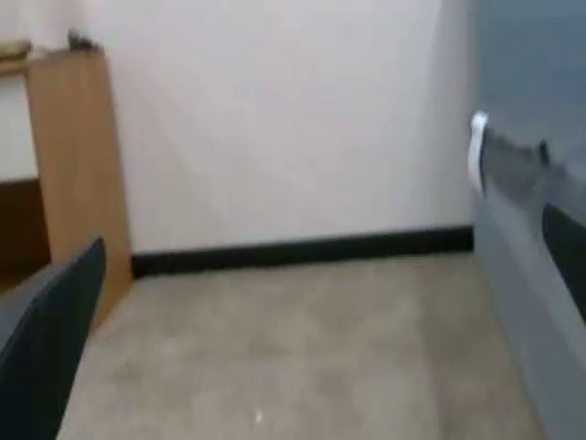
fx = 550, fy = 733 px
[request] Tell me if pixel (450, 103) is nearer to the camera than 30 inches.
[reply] Nope.
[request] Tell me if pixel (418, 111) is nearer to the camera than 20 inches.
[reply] Nope.
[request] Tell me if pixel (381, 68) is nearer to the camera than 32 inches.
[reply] Nope.
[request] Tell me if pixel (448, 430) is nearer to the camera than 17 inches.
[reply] Nope.
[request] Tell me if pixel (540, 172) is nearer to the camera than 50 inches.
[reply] Yep.
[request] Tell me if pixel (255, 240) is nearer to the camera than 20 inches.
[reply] Nope.
